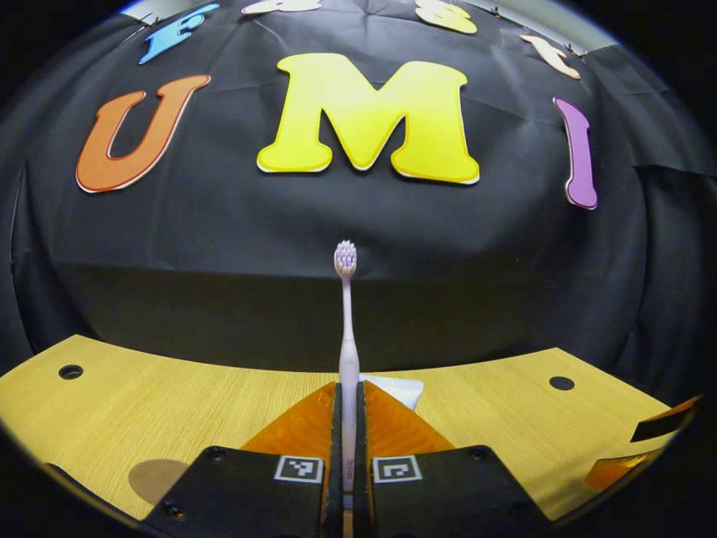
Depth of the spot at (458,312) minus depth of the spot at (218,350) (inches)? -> 2.6 inches
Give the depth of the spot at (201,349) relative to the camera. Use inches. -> 14.6 inches
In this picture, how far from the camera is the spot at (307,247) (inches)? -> 15.1 inches
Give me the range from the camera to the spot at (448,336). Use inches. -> 17.6 inches
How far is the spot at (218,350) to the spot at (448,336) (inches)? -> 15.8 inches
